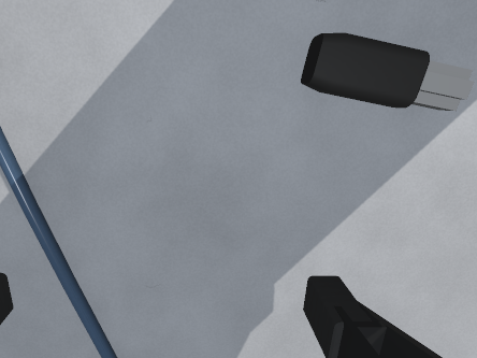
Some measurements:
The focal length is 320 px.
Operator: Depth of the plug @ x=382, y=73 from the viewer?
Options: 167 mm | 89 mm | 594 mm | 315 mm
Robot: 89 mm
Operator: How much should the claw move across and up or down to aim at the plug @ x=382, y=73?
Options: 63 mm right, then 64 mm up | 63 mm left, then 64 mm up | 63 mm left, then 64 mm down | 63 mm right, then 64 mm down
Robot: 63 mm right, then 64 mm up
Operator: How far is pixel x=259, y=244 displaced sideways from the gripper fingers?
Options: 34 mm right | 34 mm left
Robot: 34 mm right
